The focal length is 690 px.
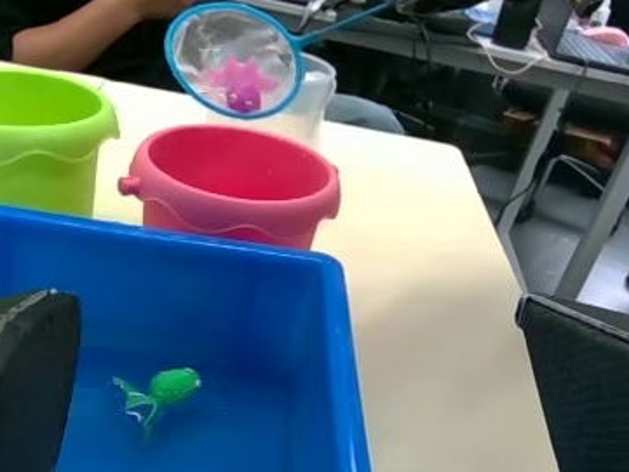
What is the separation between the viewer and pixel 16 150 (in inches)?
13.75

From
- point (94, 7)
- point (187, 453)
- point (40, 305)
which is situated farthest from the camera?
point (94, 7)

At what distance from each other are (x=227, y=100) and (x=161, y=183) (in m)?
0.104

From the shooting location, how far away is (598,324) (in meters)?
0.080

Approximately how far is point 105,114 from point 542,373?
0.345 metres

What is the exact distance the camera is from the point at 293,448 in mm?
281

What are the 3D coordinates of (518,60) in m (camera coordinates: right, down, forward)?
(0.340, -0.294, 1.185)

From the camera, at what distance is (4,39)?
89.2 centimetres

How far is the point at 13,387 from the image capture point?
6.7 centimetres

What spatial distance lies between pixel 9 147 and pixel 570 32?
1.305 meters

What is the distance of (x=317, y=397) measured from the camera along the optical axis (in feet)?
0.829

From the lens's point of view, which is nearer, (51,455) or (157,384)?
(51,455)

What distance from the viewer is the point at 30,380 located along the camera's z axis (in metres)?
0.072

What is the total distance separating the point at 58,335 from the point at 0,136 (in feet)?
0.980

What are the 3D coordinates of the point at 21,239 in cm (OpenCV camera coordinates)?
(-13.1, 0.2, 29.8)

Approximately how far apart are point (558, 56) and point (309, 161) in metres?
0.951

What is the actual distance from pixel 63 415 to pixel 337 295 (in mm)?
205

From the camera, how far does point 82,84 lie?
0.422 m

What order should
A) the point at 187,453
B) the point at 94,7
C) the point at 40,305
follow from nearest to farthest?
1. the point at 40,305
2. the point at 187,453
3. the point at 94,7

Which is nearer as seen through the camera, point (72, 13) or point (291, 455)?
point (291, 455)

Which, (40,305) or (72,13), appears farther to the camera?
(72,13)

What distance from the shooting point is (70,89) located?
1.389 feet

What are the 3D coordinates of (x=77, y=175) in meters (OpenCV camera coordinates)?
(-0.133, -0.034, 0.379)
